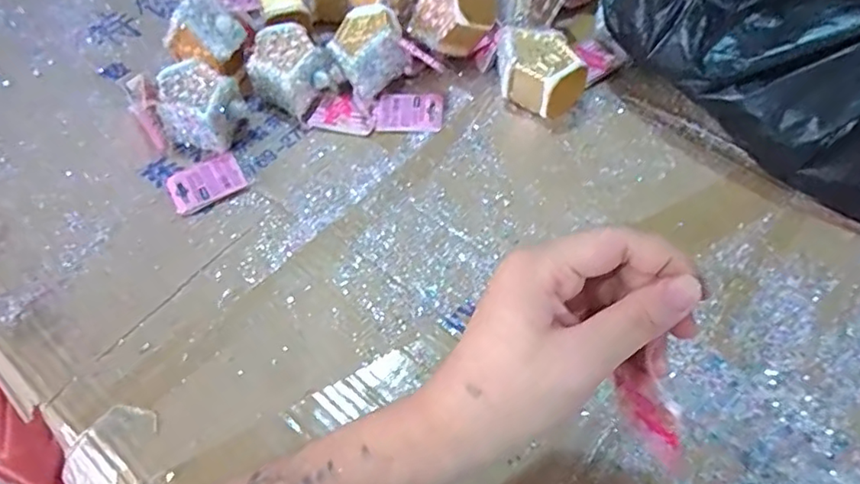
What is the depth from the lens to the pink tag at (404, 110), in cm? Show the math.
Opposite edges: (372, 112), (443, 112)
Actual span across the view ≈ 6.6 cm
Apparent span = 443 - 372 = 71 px
Focal length ≈ 580 px
Distance = focal length * actual span / apparent span = 580 * 6.6 / 71 = 53.9 cm
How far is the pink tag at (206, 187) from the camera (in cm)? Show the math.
Opposite edges: (171, 198), (239, 166)
Actual span across the view ≈ 6.5 cm
Apparent span = sqrt((239 - 171)^2 + (198 - 166)^2) = 75 px
Distance = focal length * actual span / apparent span = 580 * 6.5 / 75 = 50.3 cm
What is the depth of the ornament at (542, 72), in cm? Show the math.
Opposite edges: (545, 28), (544, 118)
Actual span across the view ≈ 8.2 cm
Apparent span = sqrt((545 - 544)^2 + (118 - 28)^2) = 90 px
Distance = focal length * actual span / apparent span = 580 * 8.2 / 90 = 52.8 cm
